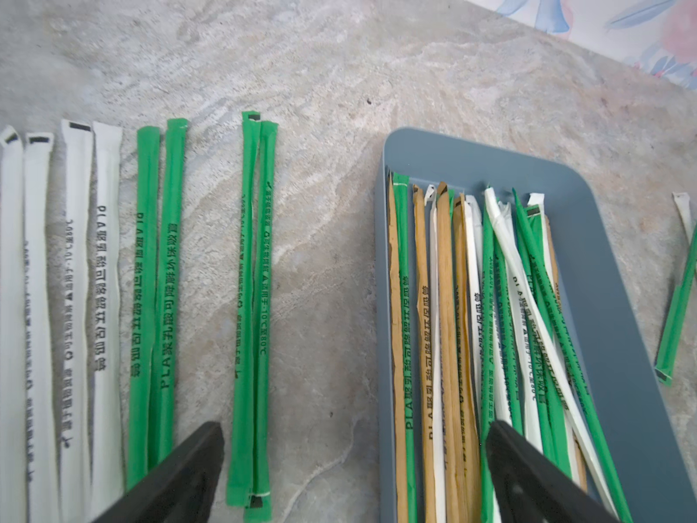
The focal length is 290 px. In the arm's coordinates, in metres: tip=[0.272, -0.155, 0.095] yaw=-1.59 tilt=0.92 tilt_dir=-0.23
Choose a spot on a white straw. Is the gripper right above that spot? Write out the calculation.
White straw: pixel (12, 494)
Where the gripper would land: (319, 421)
Gap right in the picture ~ -0.132 m
Gap up in the picture ~ -0.026 m
Picture right, in the arm's axes = (cos(yaw), sin(yaw)) = (cos(-1.59), sin(-1.59)) = (-0.019, -1.000)
Picture up, in the arm's axes = (-sin(yaw), cos(yaw)) = (1.000, -0.019)
Move = gap right * picture right + gap up * picture up = -0.132 * (-0.019, -1.000) + (-0.026) * (1.000, -0.019) = (-0.023, 0.132) m
New position = tip + move = (0.272, -0.155) + (-0.023, 0.132) = (0.249, -0.023) m
Distance to move = sqrt((-0.023)**2 + 0.132**2) = 0.134 m
Lined up (within 0.02 m)? 0.134 >= 0.02, so no
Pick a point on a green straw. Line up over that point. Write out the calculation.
Green straw: pixel (666, 356)
Where the gripper would land: (319, 421)
Gap right in the picture ~ 0.298 m
Gap up in the picture ~ 0.043 m
Picture right, in the arm's axes = (cos(yaw), sin(yaw)) = (cos(-1.59), sin(-1.59)) = (-0.019, -1.000)
Picture up, in the arm's axes = (-sin(yaw), cos(yaw)) = (1.000, -0.019)
Move = gap right * picture right + gap up * picture up = 0.298 * (-0.019, -1.000) + 0.043 * (1.000, -0.019) = (0.037, -0.299) m
New position = tip + move = (0.272, -0.155) + (0.037, -0.299) = (0.309, -0.454) m
Distance to move = sqrt(0.037**2 + (-0.299)**2) = 0.301 m
Lined up before the move (within 0.02 m)? 0.301 >= 0.02, so no
